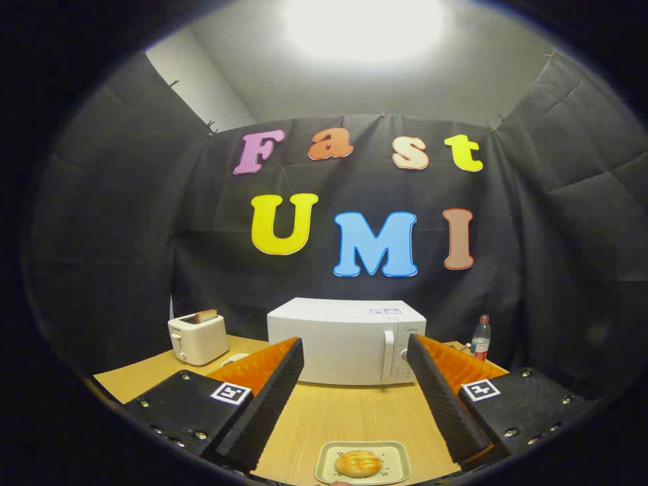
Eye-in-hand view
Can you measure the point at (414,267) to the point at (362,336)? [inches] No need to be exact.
Around 18in.
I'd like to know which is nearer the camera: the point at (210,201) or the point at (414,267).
Closer: the point at (414,267)
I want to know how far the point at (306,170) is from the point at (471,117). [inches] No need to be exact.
Approximately 78in.
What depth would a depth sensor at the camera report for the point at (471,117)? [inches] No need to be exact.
60in, roughly.
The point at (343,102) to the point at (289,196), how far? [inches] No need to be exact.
Just about 66in.
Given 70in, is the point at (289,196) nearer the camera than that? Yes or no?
yes
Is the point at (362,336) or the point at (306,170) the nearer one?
Pretty sure it's the point at (362,336).
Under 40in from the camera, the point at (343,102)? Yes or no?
no
